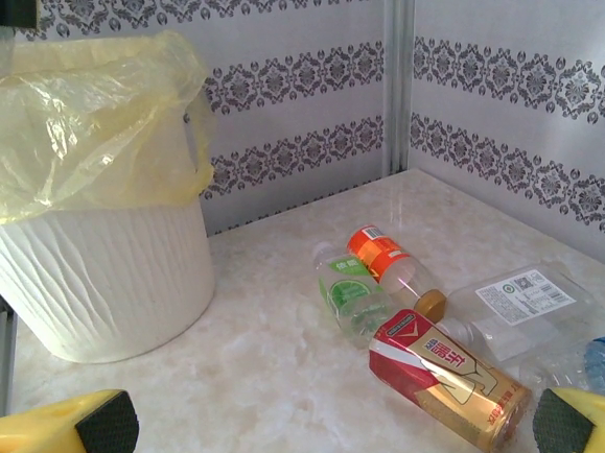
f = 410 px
- Report fingertip-to-green-labelled bottle located at (355,292) range.
- The gap between the jaw tips and the green-labelled bottle located at (355,292) is about 360 mm.
- how much further does the gripper need to advance to be level with the red-and-gold bottle located at (449,377)
- The forward offset of the red-and-gold bottle located at (449,377) from the gripper's fingertips along the approach axis is 199 mm.
- Would the gripper still be short of the orange-labelled bottle located at (381,256) after advancing 920 mm in the direction it points? Yes or no?
- No.
- How far does the hand need to go straight ahead to be even with the bin located at (94,220)?
- The approach-axis offset between the TCP and the bin located at (94,220) is 272 mm.
- If I wanted my jaws lined up with the red-and-gold bottle located at (449,377), how far would I slide sideways?
- The horizontal offset in the image from the tool tip to the red-and-gold bottle located at (449,377) is 98 mm right.
